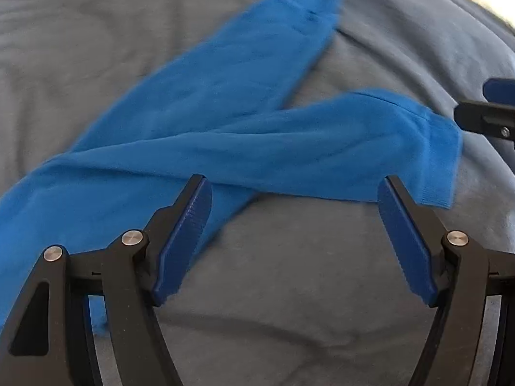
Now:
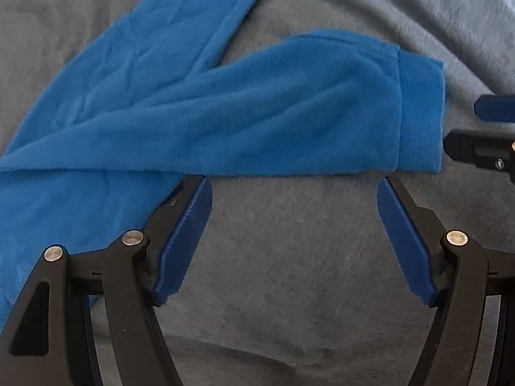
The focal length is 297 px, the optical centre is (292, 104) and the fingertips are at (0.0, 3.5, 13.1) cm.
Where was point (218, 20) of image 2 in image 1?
[287, 66]
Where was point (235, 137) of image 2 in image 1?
[303, 166]
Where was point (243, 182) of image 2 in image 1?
[303, 200]
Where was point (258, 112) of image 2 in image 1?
[322, 149]
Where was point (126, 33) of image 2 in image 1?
[203, 60]
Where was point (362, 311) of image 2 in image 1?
[386, 303]
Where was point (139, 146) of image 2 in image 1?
[226, 164]
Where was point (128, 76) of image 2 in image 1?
[205, 101]
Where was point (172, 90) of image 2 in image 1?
[249, 122]
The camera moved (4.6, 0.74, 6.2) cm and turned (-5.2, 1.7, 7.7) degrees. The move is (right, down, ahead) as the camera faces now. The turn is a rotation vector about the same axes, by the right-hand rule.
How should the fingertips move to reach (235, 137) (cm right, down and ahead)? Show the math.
Match in image 1: (303, 166)
Lens distortion: small
Without the rotation = (303, 166) rotated by (5.2, -1.7, -7.7) degrees = (300, 137)
Shift in x = 300 − 235 = 65 px
Pixels from centre = 300 − 292 = 8 px
Depth = (focal length × move right − pixels from centre × move ahead) / shift = (297 × 4.6 − 8 × 6.2) / 65 = (1366.2 − 49.6) / 65 = 1316.6 / 65 = 20.3 cm
Right of the camera = (x − centre x) × depth / focal length = (235 − 292) × 20.3 / 297 = -3.9 cm
Down from the camera = (y − centre y) × depth / focal length = (137 − 104) × 20.3 / 297 = 2.3 cm
Offset = (right, down, depth) − fingertips = (-3.9, 2.3, 20.3) − (0.0, 3.5, 13.1) = (-3.9, -1.2, 7.2) cm
Between the fingers? no
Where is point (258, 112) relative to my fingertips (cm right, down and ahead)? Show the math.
Match in image 1: (322, 149)
Lens distortion: small
Without the rotation = (322, 149) rotated by (5.2, -1.7, -7.7) degrees = (317, 118)
Shift in x = 317 − 258 = 59 px
Pixels from centre = 317 − 292 = 25 px
Depth = (focal length × move right − pixels from centre × move ahead) / shift = (297 × 4.6 − 25 × 6.2) / 59 = (1366.2 − 155) / 59 = 1211.2 / 59 = 20.5 cm
Right of the camera = (x − centre x) × depth / focal length = (258 − 292) × 20.5 / 297 = -2.3 cm
Down from the camera = (y − centre y) × depth / focal length = (112 − 104) × 20.5 / 297 = 0.6 cm
Offset = (right, down, depth) − fingertips = (-2.3, 0.6, 20.5) − (0.0, 3.5, 13.1) = (-2.3, -2.9, 7.4) cm
Between the fingers? no
